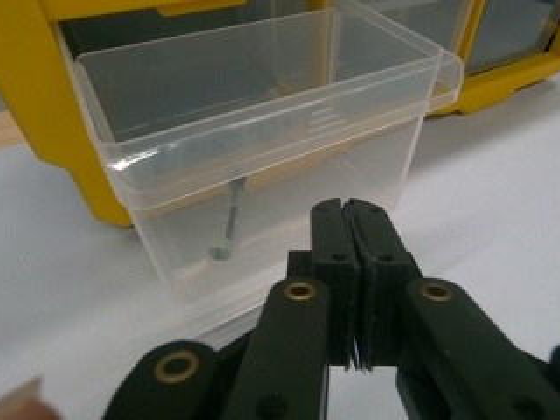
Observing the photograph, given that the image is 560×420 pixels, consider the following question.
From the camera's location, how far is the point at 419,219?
0.709 feet

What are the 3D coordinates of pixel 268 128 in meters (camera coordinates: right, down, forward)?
(-0.003, -0.022, 0.105)

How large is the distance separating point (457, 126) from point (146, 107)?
22.3 cm

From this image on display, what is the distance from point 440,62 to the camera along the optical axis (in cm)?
12.5

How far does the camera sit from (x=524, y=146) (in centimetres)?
26.3

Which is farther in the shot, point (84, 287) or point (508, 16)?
point (508, 16)

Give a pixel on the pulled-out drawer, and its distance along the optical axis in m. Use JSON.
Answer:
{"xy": [258, 132], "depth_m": 0.104}

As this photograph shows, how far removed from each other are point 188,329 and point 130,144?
106 millimetres

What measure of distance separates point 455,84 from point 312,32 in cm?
8.2

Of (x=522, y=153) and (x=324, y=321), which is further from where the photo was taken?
(x=522, y=153)

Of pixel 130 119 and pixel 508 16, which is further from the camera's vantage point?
pixel 508 16

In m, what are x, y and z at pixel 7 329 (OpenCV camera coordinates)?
(-0.122, 0.054, 0.178)

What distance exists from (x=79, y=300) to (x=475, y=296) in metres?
0.191

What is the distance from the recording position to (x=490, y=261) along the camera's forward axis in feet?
0.638

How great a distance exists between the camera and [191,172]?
10.0 centimetres

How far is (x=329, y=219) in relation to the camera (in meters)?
0.097

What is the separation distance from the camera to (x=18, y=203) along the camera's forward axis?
23.5 cm

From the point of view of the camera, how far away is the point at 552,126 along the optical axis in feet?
0.919
